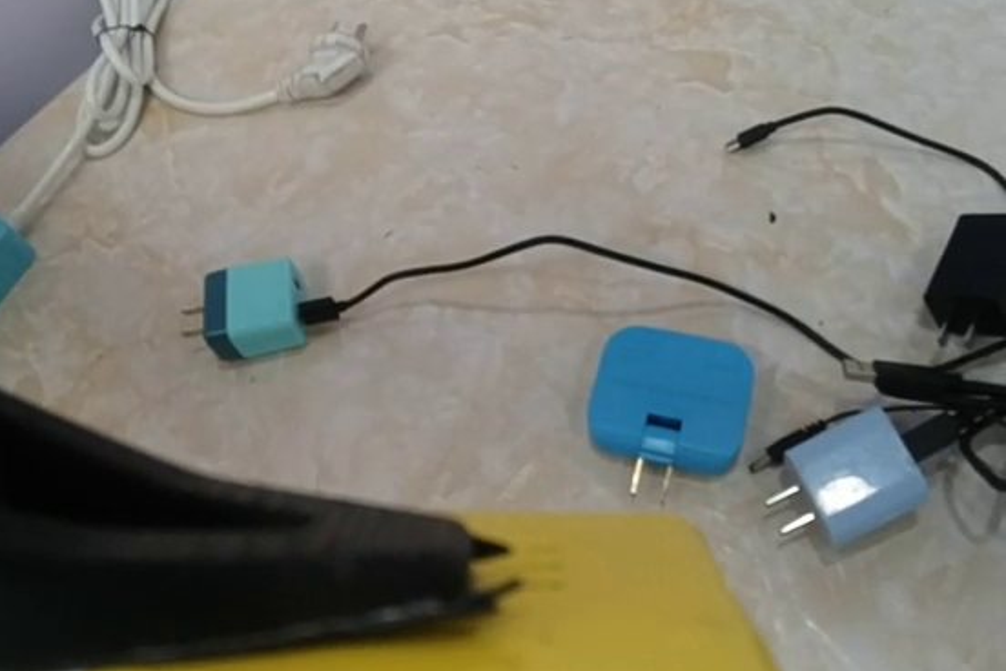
### Looking at the teal block-shaped plug at (250,299), how wide is it (inches)? Just the number.
1.8

### In this image, which is closer: the black plug at (966,287) or the teal block-shaped plug at (250,299)?
black plug

### How far off is the black plug at (966,287) from the teal block-shaped plug at (250,299) (inches)? Just the number.
12.5

